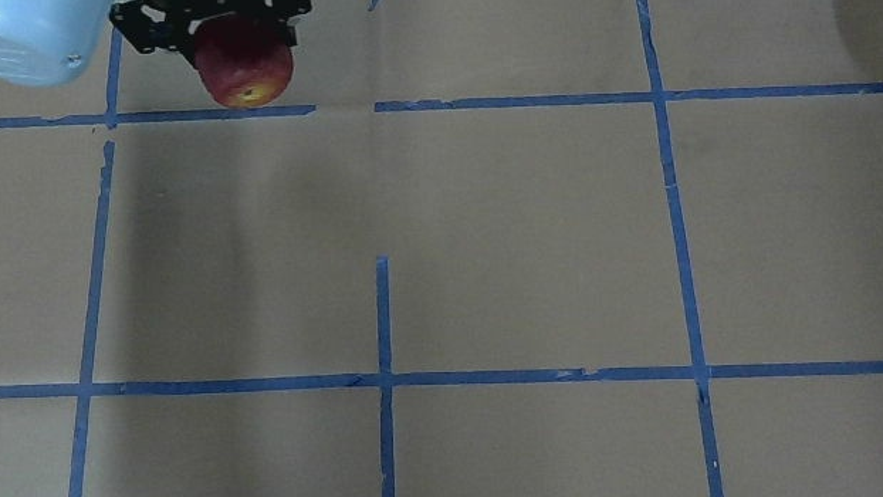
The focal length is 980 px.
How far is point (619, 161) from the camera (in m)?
0.85
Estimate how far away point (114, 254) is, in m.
0.84
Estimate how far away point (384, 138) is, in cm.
87.1
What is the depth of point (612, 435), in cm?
76.2
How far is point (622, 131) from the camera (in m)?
0.86
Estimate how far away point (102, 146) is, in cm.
88.0
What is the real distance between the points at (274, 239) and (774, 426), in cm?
42.1
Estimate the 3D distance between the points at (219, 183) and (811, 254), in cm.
49.9
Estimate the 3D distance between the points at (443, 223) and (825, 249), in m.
0.31
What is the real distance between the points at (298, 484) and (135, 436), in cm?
13.5
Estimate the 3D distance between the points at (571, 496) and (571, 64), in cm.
36.7
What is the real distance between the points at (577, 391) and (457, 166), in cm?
21.0
